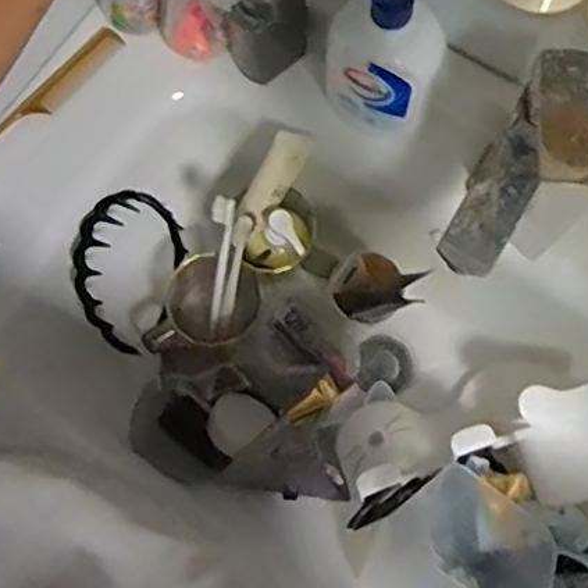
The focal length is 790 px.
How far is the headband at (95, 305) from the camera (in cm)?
72.1
